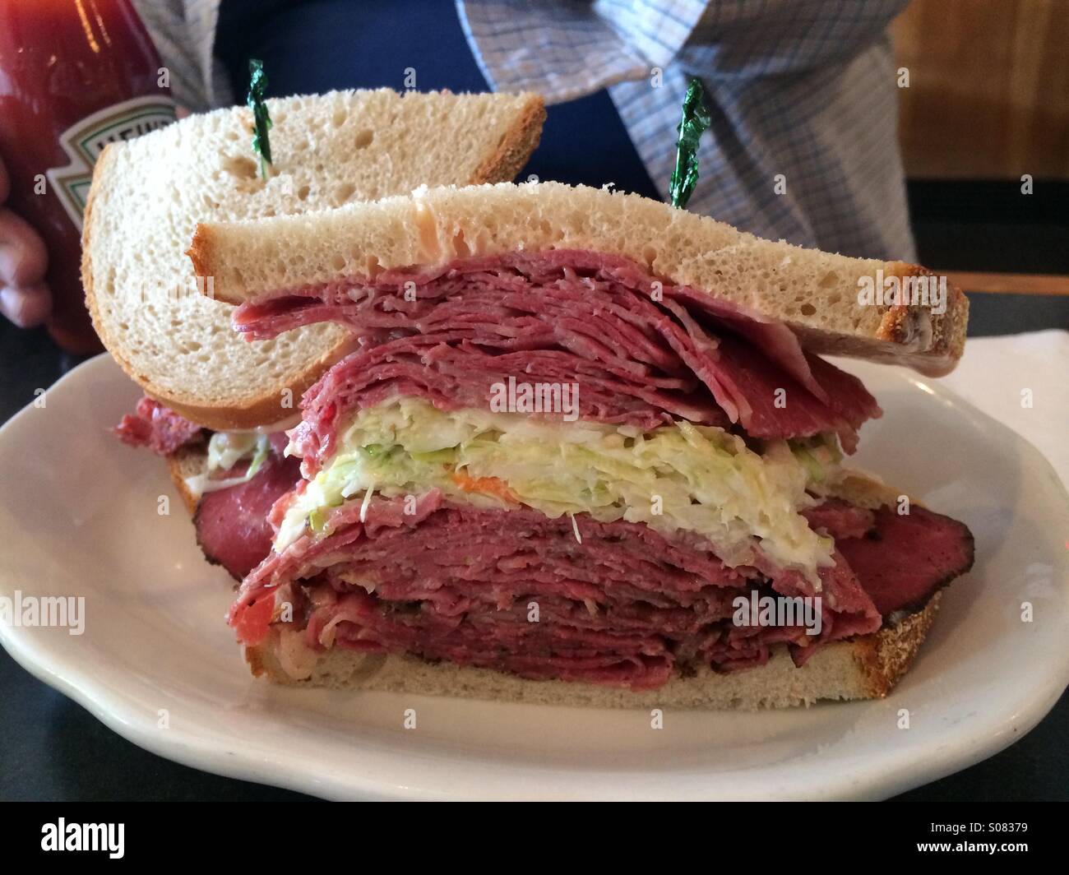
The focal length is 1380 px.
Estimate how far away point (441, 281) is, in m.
0.241
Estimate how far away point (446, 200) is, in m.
0.237
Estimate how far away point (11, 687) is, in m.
0.270
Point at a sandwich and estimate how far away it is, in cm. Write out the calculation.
Location: (584, 456)
Opposite edges: (199, 284), (963, 525)
Size in the image = √((963 - 199)² + (525 - 284)²) = 801 px
Actual size ≈ 14.5 cm
Distance from the camera = focal length × actual size / size in the image = 1380 × 14.5 / 801 = 25.0 cm
